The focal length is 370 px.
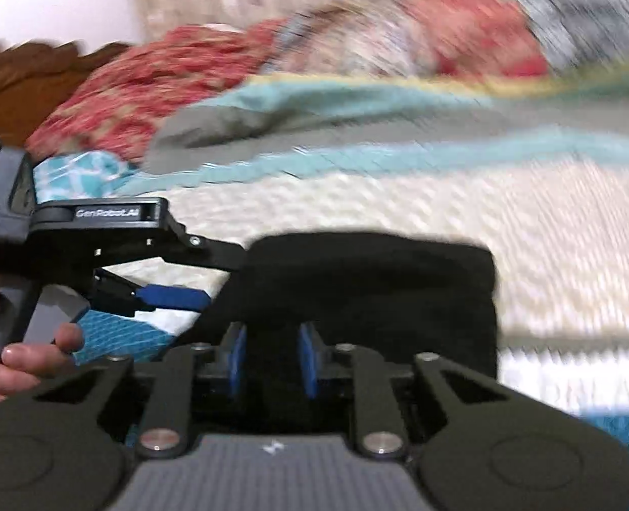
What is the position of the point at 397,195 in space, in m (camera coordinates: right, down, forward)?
(0.110, -0.078, 0.485)

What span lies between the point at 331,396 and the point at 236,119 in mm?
853

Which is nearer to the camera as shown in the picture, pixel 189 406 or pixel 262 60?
pixel 189 406

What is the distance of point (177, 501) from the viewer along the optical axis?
0.04 meters

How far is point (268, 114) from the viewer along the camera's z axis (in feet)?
2.63

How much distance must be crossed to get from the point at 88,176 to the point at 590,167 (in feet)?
3.36

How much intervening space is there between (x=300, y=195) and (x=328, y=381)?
1.590 ft

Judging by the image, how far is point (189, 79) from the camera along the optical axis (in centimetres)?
103.5

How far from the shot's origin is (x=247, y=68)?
1.00 metres

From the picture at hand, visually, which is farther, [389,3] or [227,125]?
[389,3]

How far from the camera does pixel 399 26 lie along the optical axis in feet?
2.39

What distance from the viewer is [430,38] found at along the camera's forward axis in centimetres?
64.1

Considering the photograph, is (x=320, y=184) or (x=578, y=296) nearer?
(x=578, y=296)

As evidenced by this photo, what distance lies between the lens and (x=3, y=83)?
2.426 ft

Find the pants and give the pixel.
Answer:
(381, 291)

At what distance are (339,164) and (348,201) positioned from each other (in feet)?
0.39

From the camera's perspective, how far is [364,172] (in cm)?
55.8

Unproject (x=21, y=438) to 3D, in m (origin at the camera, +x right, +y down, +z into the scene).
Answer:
(-0.049, 0.033, 0.044)
